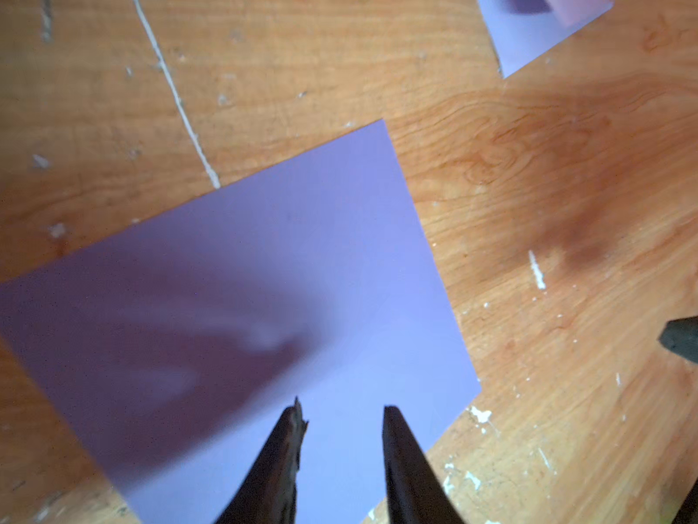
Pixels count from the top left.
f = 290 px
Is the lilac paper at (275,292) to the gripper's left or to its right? left
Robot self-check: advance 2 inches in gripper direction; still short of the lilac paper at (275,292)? no
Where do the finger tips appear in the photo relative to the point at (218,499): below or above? above
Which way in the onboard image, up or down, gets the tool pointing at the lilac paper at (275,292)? up
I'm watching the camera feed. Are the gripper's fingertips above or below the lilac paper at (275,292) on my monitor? below
